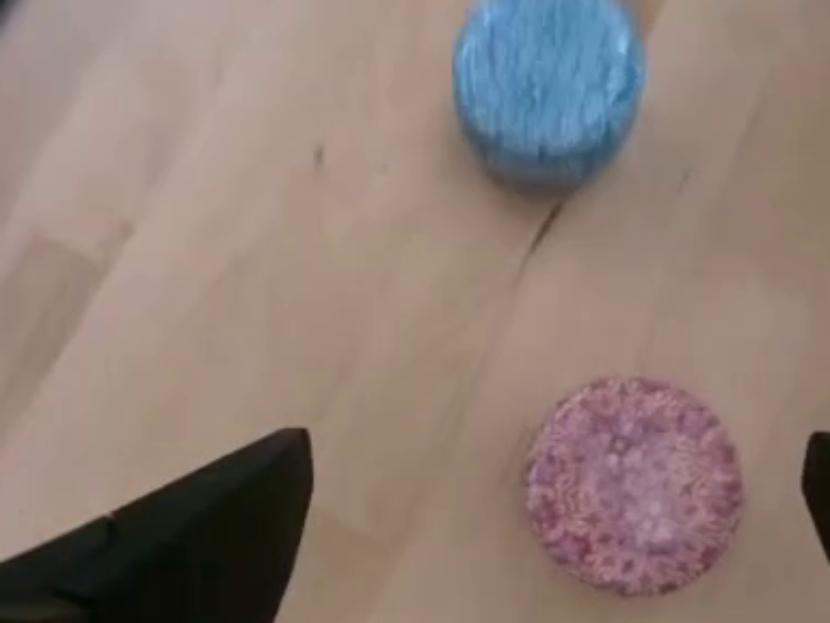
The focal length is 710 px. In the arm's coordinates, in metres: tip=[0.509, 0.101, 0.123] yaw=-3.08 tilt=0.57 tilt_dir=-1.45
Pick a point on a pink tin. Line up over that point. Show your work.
Pink tin: at (634, 483)
Where the gripper would land: (550, 480)
Offset right in the image ≈ 0.023 m
Offset up in the image ≈ -0.001 m
Image right, in the arm's axes = (cos(yaw), sin(yaw)) = (cos(-3.08), sin(-3.08)) = (-0.998, -0.062)
Image up, in the arm's axes = (-sin(yaw), cos(yaw)) = (0.062, -0.998)
Move = offset right · image right + offset up · image up = 0.023 · (-0.998, -0.062) + (-0.001) · (0.062, -0.998) = (-0.023, 0.000) m
Goal = tip + move = (0.509, 0.101) + (-0.023, 0.000) = (0.486, 0.101) m
Distance to move = √((-0.023)² + 0.000²) = 0.023 m
Already lined up (within 0.02 m)? 0.023 ≥ 0.02, so no
